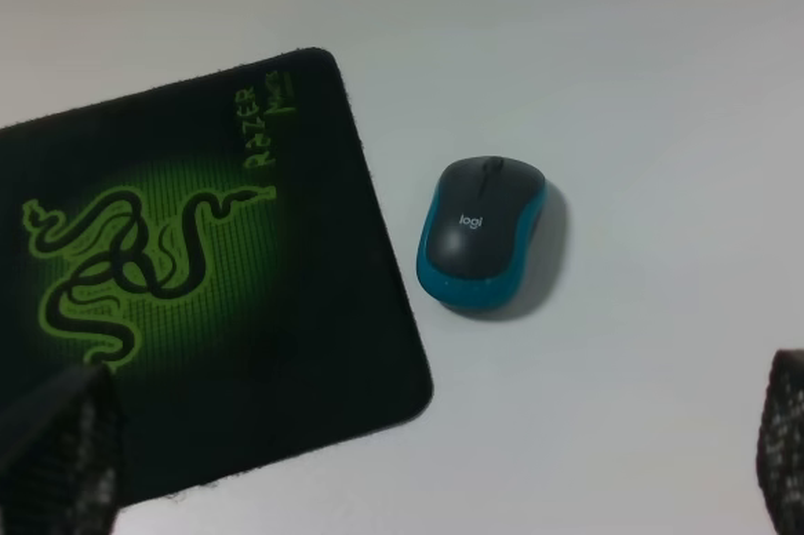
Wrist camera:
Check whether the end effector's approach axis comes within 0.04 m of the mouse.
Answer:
no
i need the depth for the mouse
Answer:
0.406 m
